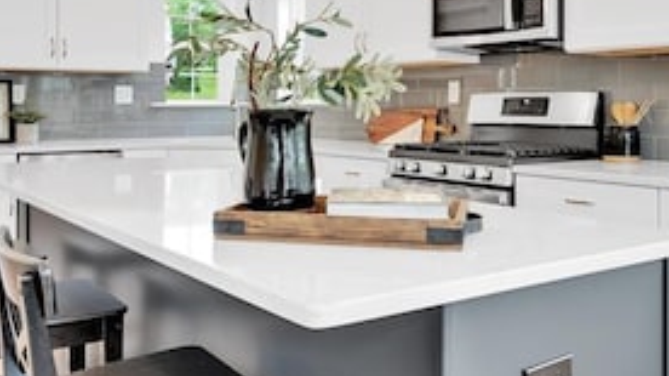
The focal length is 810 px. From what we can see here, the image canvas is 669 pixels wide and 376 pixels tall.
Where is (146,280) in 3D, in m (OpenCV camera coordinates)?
(-0.48, 0.23, 2.08)

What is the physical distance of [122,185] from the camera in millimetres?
2241

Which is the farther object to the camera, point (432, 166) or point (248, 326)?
point (432, 166)

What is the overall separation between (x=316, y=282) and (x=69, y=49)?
418 centimetres

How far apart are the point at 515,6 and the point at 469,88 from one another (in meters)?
0.86

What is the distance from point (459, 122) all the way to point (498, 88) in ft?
1.10

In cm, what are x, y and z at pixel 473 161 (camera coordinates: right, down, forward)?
(55, -11, 323)

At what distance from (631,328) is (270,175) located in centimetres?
71

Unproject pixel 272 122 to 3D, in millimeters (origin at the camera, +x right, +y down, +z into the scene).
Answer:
(-120, -128, 1565)

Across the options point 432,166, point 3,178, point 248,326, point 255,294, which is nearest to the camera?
point 255,294

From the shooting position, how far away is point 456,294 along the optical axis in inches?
43.6

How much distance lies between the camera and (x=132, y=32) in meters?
5.07

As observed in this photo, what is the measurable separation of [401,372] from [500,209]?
23.7 inches

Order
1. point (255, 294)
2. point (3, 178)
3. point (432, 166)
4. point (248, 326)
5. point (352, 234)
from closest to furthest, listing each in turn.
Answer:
point (255, 294) < point (352, 234) < point (248, 326) < point (3, 178) < point (432, 166)

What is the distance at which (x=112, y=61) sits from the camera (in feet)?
16.5

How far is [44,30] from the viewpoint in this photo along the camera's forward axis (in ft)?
15.6

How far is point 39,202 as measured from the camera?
1.97 m

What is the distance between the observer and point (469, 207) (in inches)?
63.7

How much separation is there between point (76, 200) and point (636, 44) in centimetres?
211

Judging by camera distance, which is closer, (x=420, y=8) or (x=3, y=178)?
(x=3, y=178)

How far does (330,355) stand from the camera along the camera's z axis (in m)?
1.41

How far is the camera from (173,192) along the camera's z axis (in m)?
2.06

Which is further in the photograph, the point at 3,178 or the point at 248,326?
the point at 3,178
